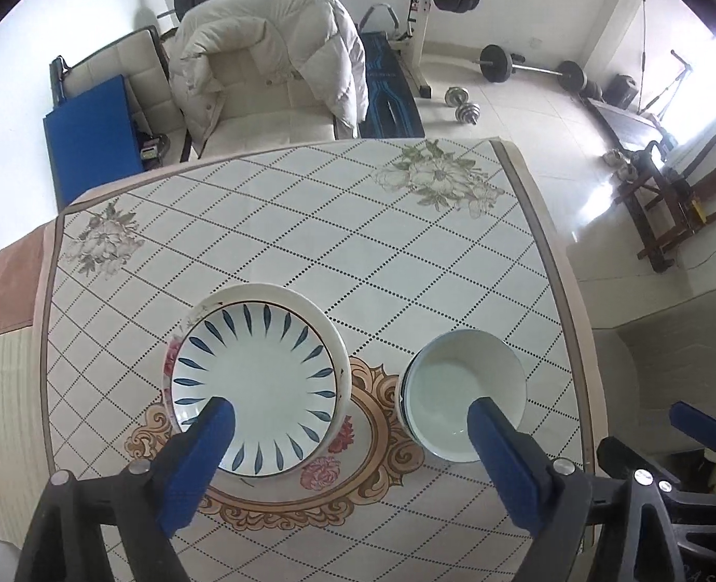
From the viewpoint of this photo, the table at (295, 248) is 0.386 m away.
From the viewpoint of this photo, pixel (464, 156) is 0.453 m away.
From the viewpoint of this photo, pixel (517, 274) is 0.388 m away.
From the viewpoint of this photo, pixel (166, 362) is 0.291 m away.
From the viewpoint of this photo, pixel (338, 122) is 0.871 m away.
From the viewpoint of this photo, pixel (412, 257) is 0.388 m away.
